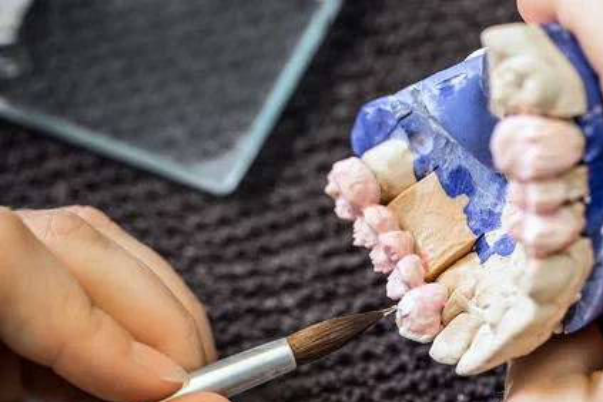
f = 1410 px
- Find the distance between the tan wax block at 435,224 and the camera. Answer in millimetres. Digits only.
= 249
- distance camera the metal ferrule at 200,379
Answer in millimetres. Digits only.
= 253
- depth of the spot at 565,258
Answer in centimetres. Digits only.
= 21.2
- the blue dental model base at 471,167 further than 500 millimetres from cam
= No
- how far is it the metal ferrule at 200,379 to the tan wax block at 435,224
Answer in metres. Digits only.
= 0.051
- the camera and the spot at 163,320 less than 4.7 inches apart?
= No
